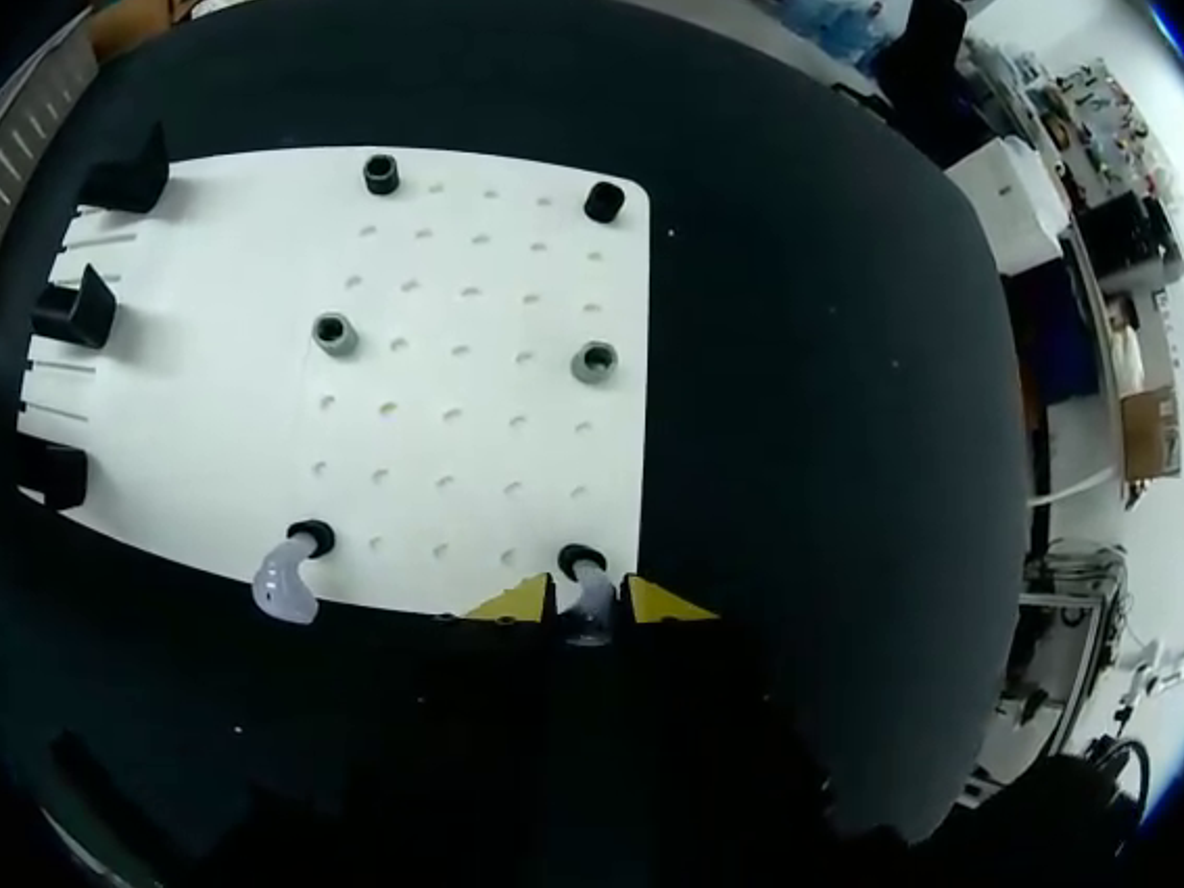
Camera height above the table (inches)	5.5
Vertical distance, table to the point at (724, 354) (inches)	0.0
